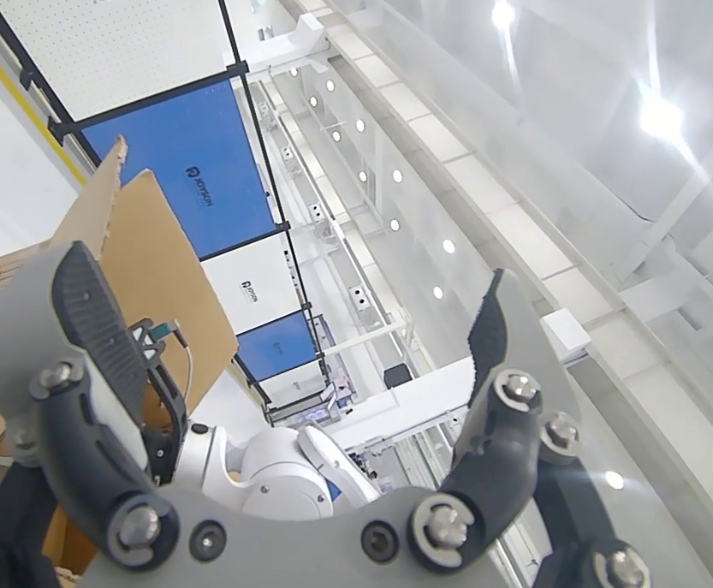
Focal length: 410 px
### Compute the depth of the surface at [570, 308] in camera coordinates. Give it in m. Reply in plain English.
The surface at [570, 308] appears at a camera distance of 6.04 m.

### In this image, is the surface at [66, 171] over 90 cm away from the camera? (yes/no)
yes

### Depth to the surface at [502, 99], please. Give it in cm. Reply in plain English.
From the viewpoint of this photo, the surface at [502, 99] is 617 cm away.

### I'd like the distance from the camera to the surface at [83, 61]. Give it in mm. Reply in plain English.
The surface at [83, 61] lies at roughly 1793 mm from the camera.

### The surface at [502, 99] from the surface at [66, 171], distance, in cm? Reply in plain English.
The Euclidean distance from the surface at [502, 99] to the surface at [66, 171] measures 607 cm.

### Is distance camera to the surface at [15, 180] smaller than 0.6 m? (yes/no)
no

